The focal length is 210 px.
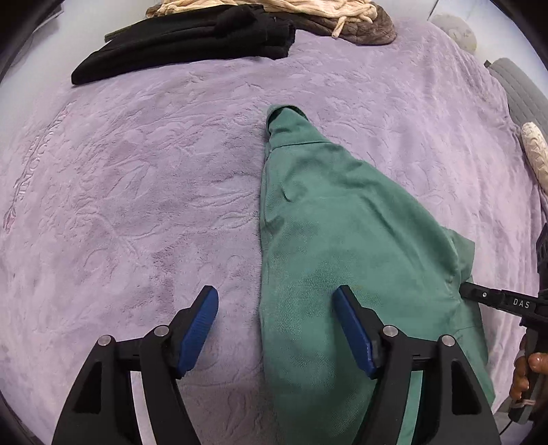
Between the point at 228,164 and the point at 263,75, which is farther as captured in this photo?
the point at 263,75

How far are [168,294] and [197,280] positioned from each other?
0.027m

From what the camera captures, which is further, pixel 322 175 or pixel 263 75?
pixel 263 75

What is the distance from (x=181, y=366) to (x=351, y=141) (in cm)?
26.3

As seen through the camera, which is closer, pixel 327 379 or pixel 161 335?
pixel 161 335

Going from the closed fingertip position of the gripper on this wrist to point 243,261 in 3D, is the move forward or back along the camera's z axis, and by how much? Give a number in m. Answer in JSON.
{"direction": "forward", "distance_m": 0.037}

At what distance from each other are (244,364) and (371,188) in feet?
0.561

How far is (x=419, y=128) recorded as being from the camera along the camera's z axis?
0.280 m

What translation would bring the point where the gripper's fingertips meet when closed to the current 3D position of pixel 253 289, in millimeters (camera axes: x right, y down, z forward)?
(-17, 10, 31)

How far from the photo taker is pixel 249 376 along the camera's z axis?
0.443 feet

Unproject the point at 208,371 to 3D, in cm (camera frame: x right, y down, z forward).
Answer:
(-5.1, 10.7, 13.1)

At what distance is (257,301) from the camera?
158 mm

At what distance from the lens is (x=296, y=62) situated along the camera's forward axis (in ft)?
0.959

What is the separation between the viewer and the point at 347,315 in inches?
3.62

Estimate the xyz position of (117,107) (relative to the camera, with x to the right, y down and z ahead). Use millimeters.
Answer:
(-231, -182, 205)

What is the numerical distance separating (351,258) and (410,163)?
0.209 meters

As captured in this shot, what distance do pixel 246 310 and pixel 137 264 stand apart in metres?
0.097

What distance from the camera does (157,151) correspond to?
17.7cm

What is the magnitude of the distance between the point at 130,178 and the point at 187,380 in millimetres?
186

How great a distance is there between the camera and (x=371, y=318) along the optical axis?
80mm

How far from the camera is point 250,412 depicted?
122mm

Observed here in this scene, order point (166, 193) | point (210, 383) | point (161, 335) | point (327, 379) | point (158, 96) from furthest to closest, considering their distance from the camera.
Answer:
point (158, 96)
point (166, 193)
point (210, 383)
point (327, 379)
point (161, 335)

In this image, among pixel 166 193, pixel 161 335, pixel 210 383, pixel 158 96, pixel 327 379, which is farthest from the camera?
pixel 158 96

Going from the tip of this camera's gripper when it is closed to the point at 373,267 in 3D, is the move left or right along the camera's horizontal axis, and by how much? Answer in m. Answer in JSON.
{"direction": "right", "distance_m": 0.065}

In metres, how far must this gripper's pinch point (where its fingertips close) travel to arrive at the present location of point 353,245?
0.058

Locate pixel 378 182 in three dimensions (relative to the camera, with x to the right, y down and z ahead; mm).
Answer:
(85, -40, 155)

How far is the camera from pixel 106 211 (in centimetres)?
15.6
